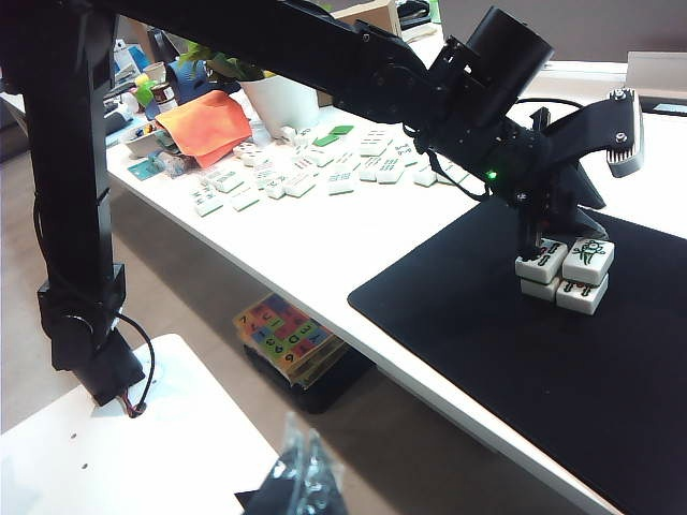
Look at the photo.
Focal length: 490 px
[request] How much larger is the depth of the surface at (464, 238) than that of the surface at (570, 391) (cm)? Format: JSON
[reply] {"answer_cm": 20.1}
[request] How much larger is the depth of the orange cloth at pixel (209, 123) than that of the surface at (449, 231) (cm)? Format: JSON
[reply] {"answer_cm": 39.3}
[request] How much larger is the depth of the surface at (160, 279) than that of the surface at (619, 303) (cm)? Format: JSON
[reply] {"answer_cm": 169.9}
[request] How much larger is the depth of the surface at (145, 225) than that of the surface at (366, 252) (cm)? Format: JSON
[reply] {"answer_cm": 200.0}
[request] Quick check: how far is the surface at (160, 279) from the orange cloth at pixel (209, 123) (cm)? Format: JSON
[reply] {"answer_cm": 132.2}
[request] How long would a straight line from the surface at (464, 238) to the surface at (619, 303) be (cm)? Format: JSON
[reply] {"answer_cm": 19.2}
